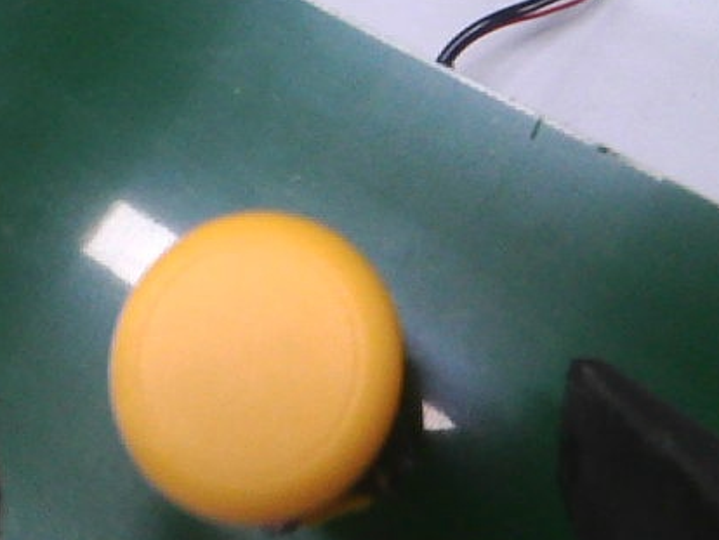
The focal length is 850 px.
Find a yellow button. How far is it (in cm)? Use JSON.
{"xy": [259, 351], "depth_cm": 11.4}
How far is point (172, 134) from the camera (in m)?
0.200
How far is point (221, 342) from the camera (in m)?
0.115
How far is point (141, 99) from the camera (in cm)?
20.4
